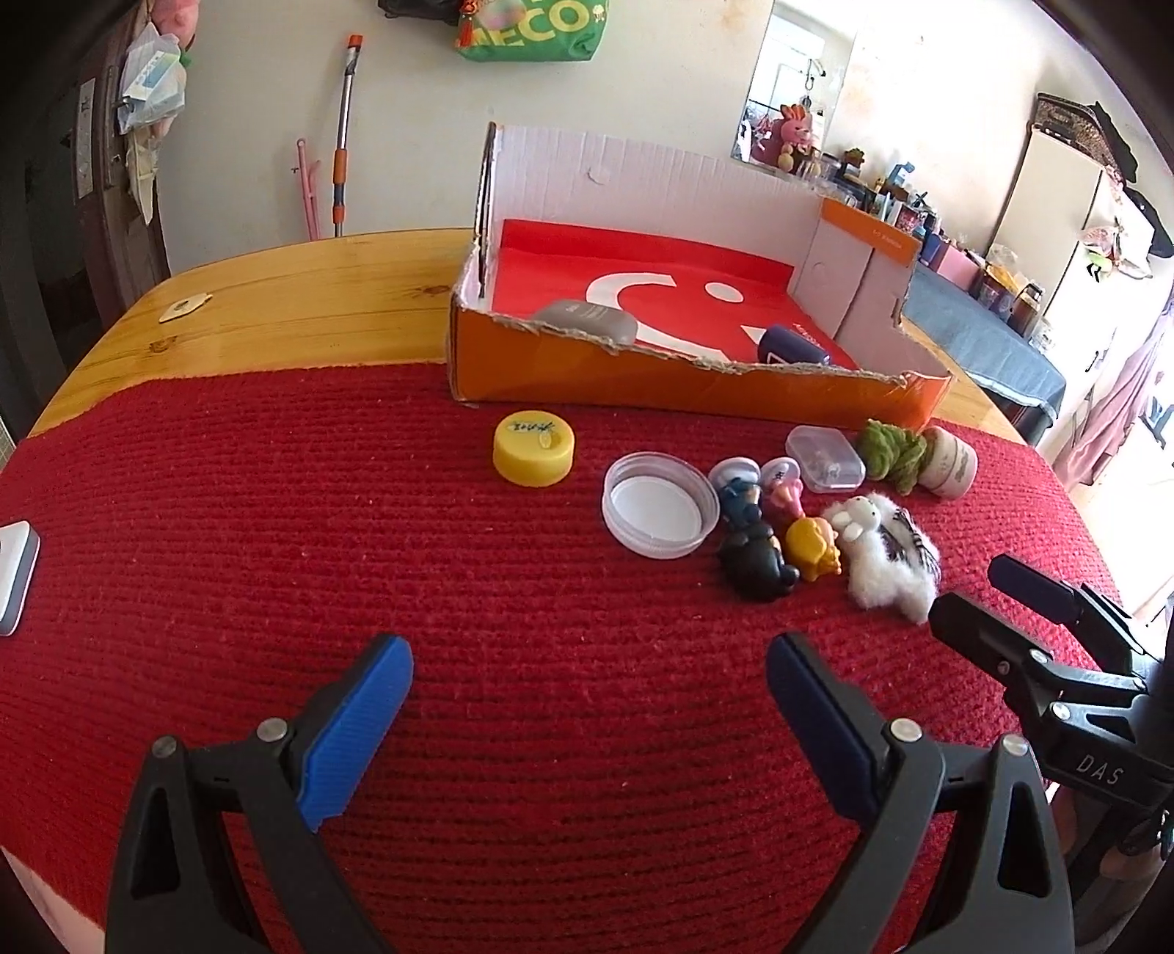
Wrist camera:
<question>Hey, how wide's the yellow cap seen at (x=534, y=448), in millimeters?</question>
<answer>29 millimeters</answer>
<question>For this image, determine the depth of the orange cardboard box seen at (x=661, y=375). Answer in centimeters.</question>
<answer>Its depth is about 17.0 centimeters.</answer>
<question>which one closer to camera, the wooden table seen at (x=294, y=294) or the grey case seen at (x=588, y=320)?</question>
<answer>Looks like the grey case.</answer>
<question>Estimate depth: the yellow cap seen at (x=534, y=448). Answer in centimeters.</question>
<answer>Estimated at 15.5 centimeters.</answer>
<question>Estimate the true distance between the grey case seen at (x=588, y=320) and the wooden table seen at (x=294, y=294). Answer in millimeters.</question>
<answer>About 235 millimeters, straight-line.</answer>
